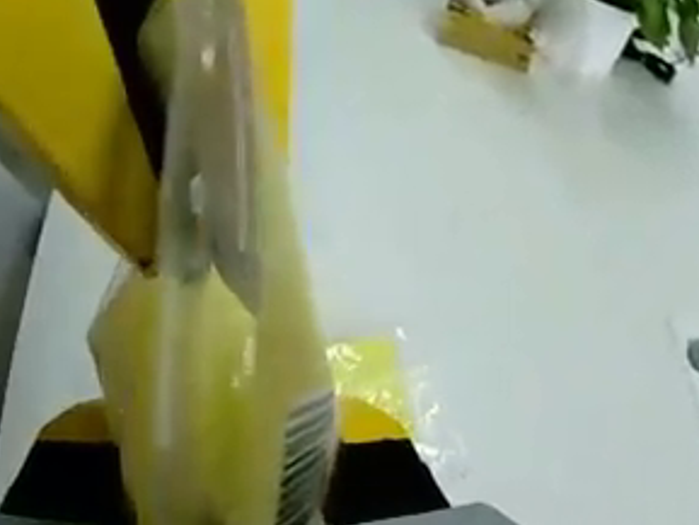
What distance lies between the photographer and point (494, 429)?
35.8 centimetres

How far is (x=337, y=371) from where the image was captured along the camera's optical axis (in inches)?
12.74

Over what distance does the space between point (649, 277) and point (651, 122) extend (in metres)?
0.29

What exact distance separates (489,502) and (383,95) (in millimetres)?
434

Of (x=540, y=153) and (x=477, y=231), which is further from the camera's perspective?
(x=540, y=153)

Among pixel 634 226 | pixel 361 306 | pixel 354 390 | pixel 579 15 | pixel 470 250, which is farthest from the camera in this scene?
pixel 579 15

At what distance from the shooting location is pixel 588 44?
602 mm

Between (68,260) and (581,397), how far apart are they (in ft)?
1.44

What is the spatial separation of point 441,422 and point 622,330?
0.20 metres

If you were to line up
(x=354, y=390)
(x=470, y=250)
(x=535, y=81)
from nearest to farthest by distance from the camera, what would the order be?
(x=354, y=390) < (x=470, y=250) < (x=535, y=81)

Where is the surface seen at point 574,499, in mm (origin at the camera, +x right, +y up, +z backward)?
(179, -183, -332)

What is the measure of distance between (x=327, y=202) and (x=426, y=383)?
186mm

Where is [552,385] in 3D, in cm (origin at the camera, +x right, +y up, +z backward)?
(16.8, -10.3, -38.5)

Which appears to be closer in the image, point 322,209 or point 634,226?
point 322,209

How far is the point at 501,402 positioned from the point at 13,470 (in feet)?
1.15

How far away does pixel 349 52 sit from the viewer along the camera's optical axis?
0.61 metres

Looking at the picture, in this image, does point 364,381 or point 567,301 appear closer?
point 364,381

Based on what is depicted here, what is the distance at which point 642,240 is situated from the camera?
1.610 ft

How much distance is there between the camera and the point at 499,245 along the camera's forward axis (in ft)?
1.51

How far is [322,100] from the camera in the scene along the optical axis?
543 mm

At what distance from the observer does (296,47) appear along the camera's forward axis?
0.60 metres

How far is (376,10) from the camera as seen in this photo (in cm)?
68.4

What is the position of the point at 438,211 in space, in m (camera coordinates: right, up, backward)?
(0.084, 0.045, -0.470)
